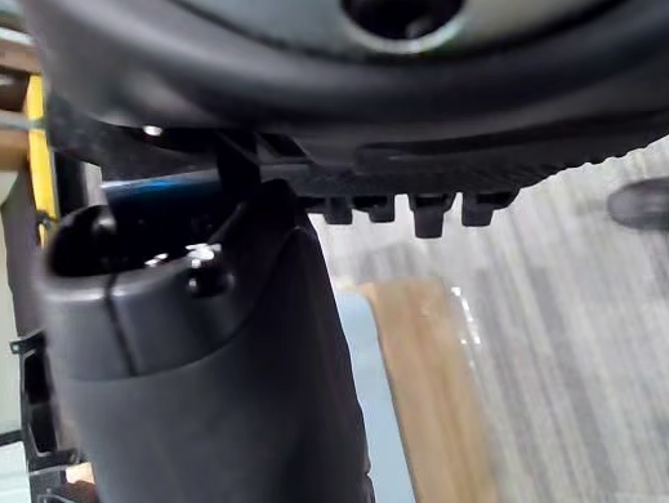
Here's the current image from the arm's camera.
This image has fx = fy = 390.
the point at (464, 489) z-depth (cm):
61.0
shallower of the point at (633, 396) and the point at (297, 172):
point at (297, 172)
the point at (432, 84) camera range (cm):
5.1
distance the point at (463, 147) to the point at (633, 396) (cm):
71.4
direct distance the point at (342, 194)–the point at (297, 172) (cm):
1.2
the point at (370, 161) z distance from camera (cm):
6.8
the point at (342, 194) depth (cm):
8.0
